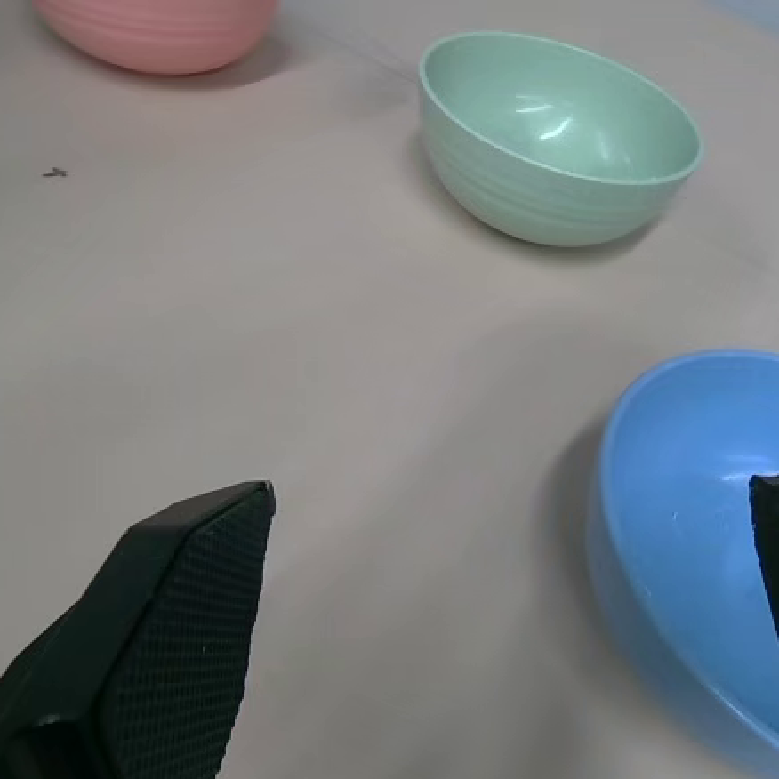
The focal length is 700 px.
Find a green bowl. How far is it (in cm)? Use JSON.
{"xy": [552, 141], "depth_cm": 36.1}
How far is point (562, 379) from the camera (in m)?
0.274
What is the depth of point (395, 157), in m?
0.351
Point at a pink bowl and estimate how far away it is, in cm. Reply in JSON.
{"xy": [152, 36], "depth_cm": 31.4}
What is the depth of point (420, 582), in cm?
20.5
